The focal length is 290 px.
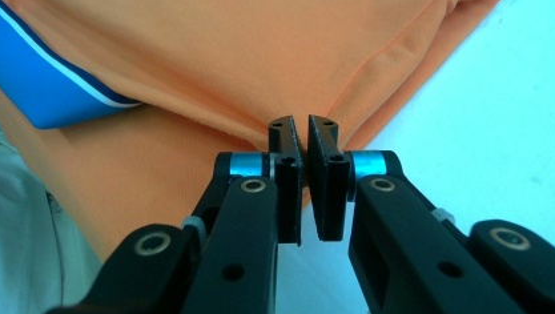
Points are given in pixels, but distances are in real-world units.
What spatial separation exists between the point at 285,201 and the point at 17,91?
0.19 metres

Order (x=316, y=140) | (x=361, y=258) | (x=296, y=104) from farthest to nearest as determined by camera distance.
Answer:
(x=296, y=104) → (x=316, y=140) → (x=361, y=258)

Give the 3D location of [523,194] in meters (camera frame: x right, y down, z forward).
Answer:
(0.105, 0.016, 0.122)

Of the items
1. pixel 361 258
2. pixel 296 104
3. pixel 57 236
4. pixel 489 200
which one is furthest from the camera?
pixel 57 236

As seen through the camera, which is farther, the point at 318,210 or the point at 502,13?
the point at 502,13

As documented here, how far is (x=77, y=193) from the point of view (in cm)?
16.3

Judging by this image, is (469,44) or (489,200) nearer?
(489,200)

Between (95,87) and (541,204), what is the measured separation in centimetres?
22.7

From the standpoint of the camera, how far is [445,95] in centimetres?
15.6

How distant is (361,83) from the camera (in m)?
0.16

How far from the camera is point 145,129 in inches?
7.04

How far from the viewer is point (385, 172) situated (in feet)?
0.29

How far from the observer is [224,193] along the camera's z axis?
0.276 feet

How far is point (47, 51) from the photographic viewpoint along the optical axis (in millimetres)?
184

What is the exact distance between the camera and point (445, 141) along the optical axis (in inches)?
5.54

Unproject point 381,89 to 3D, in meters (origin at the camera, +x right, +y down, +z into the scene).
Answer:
(0.054, -0.035, 0.149)

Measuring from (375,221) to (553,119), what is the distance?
139 millimetres

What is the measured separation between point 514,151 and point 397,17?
0.10 metres

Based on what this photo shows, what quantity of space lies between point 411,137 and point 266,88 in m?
0.08

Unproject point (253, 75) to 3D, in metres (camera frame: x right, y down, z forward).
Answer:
(-0.013, -0.046, 0.164)

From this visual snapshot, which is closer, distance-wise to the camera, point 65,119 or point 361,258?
point 361,258

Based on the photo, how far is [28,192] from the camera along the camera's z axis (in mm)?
267

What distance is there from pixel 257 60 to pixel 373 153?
0.10 meters
